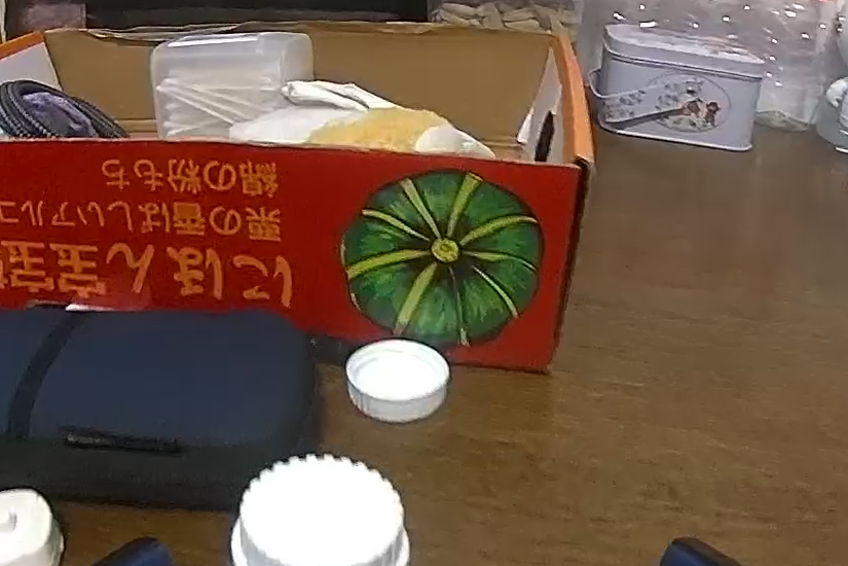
- If a gradient fades the image to black at its top edge, which of the smooth white cap at x=398, y=379 or the ribbed white cap at x=321, y=539 would be dimmed more?
(A) the smooth white cap (B) the ribbed white cap
- A
- If the image is covered over from the top downward, is the ribbed white cap at x=321, y=539 hidden before the smooth white cap at x=398, y=379?
(A) no (B) yes
- A
